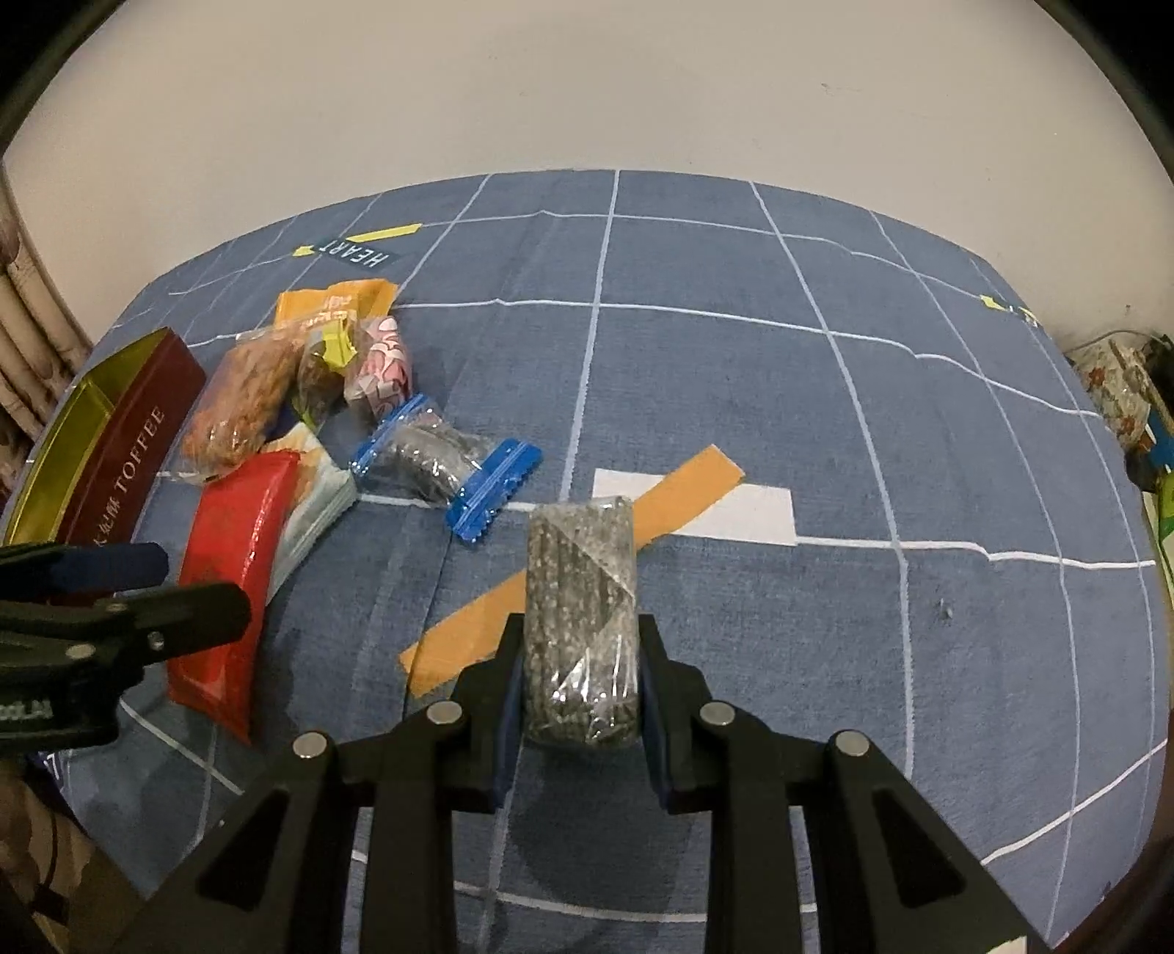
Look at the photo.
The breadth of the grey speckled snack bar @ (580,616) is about 2.5 cm.
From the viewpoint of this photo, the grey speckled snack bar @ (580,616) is 10.1 cm away.
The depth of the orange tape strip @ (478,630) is 13.4 cm.
